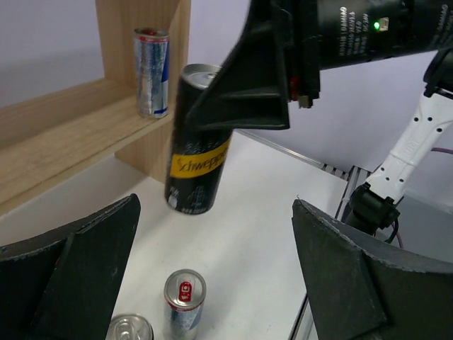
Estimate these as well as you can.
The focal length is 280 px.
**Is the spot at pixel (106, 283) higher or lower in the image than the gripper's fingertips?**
lower

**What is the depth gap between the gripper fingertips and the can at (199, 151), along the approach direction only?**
~3.3 inches

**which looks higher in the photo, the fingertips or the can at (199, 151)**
the can at (199, 151)

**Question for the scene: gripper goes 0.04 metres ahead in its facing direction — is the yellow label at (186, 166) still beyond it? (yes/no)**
yes

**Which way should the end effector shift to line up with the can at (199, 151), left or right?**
left

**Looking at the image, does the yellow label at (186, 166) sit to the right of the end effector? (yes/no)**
no

